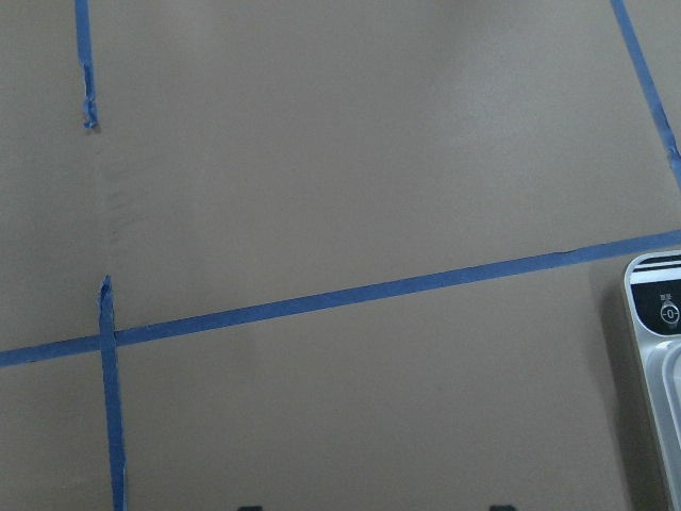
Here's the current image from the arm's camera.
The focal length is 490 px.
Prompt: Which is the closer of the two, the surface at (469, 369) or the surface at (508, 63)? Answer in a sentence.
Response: Of the surface at (469, 369) and the surface at (508, 63), the camera is closer to the surface at (469, 369).

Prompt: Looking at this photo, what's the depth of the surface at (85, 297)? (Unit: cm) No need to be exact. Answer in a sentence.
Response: The surface at (85, 297) lies at roughly 32 centimetres from the camera.

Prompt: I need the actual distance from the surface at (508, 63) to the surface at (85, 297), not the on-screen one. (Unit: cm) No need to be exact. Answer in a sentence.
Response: The actual distance between the surface at (508, 63) and the surface at (85, 297) is close to 34 centimetres.

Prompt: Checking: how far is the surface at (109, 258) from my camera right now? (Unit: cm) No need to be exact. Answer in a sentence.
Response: From the viewpoint of this photo, the surface at (109, 258) is 33 centimetres away.

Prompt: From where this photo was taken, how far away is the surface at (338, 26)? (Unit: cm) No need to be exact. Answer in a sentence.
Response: Seen from the camera, the surface at (338, 26) lies at a depth of 37 centimetres.

